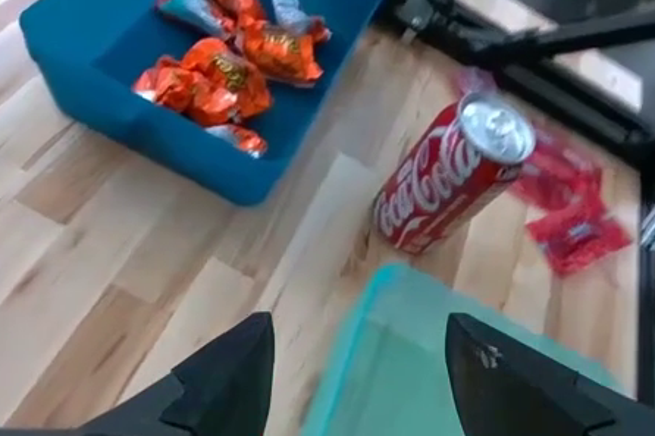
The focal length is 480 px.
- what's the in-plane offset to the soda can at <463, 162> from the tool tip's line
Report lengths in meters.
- 0.075m to the right and 0.010m up
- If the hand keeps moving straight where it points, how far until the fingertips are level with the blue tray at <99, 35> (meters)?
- 0.303m
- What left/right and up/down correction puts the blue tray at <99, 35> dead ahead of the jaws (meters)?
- 0.183m to the left and 0.090m up
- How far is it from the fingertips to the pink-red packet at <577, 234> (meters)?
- 0.416m
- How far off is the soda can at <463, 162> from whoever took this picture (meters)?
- 0.289m
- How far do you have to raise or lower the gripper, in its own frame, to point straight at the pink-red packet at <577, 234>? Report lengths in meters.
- 0.080m down
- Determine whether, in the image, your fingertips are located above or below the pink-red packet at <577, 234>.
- below
